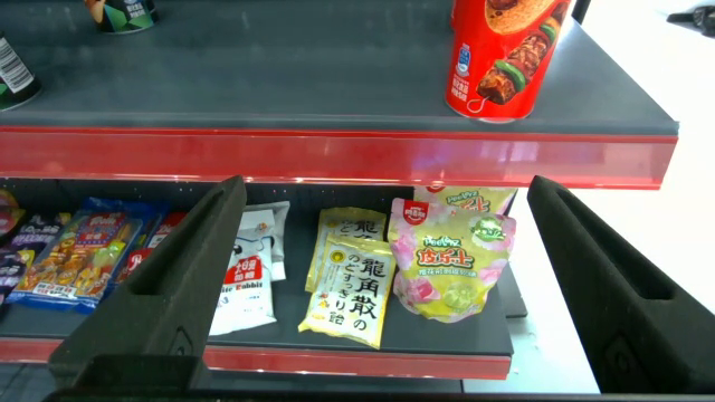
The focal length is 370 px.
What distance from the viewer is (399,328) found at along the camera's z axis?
23.71 inches

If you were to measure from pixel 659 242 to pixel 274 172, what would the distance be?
5.695 feet

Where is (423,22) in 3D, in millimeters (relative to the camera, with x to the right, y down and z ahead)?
(79, -200, 406)

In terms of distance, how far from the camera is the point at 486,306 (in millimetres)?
646

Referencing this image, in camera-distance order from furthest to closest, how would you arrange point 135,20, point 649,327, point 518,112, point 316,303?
point 316,303 > point 135,20 > point 518,112 > point 649,327

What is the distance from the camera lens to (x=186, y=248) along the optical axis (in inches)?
3.62

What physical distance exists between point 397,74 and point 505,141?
0.365 feet

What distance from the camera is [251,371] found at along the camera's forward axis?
611 millimetres

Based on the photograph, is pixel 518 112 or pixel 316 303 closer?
pixel 518 112

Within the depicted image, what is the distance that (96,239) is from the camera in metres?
0.681

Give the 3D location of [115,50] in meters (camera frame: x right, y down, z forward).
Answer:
(-0.239, -0.153, 0.368)

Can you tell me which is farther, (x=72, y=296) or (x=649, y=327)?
(x=72, y=296)

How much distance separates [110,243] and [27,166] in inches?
18.22

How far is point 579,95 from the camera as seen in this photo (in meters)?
0.290

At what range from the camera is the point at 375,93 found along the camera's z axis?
290 millimetres

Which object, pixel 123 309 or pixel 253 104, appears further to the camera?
pixel 253 104

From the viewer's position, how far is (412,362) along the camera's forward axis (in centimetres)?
58.9

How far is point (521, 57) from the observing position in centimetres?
22.8

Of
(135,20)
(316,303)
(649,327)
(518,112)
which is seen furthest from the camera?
(316,303)

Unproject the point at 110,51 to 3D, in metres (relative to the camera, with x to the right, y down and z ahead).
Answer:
(-0.243, -0.151, 0.365)

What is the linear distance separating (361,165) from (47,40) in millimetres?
389

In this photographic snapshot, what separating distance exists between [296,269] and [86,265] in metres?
0.367

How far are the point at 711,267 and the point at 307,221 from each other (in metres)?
1.568
